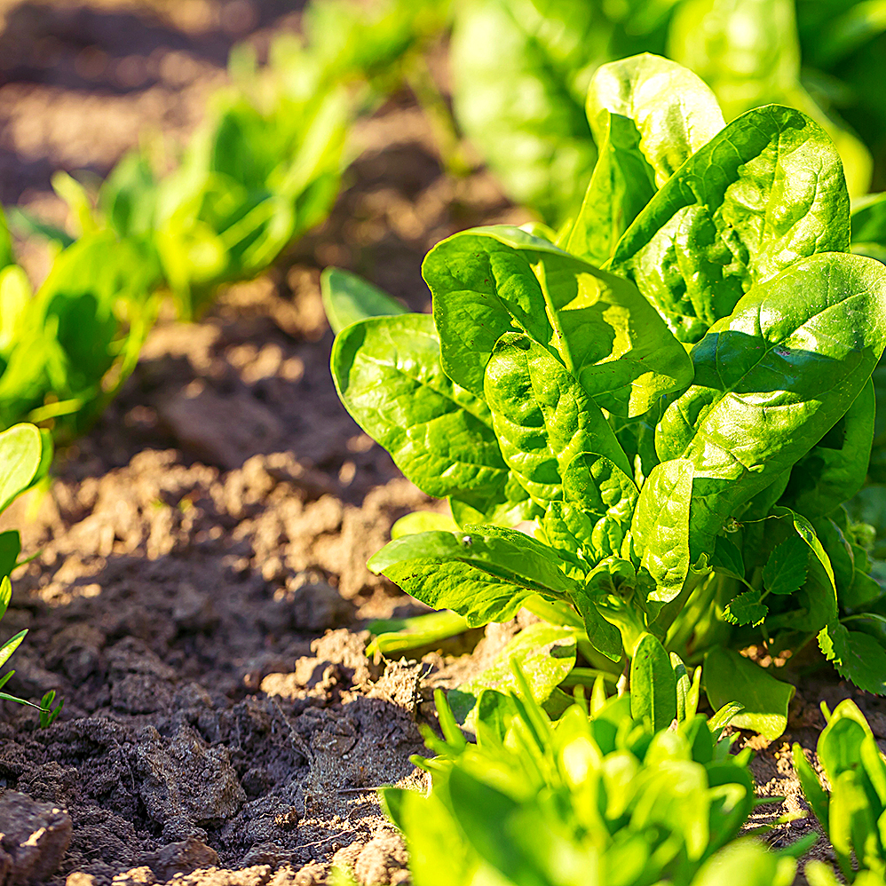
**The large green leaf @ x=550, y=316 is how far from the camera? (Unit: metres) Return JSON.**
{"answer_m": 0.526}

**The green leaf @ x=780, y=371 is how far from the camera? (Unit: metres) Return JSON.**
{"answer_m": 0.524}

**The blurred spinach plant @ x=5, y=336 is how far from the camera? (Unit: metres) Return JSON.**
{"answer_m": 0.730}

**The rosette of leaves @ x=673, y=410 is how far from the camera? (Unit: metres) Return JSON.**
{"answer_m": 0.552}

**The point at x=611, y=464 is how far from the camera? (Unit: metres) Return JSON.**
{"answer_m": 0.555}

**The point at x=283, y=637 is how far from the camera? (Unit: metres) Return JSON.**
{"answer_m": 0.662}

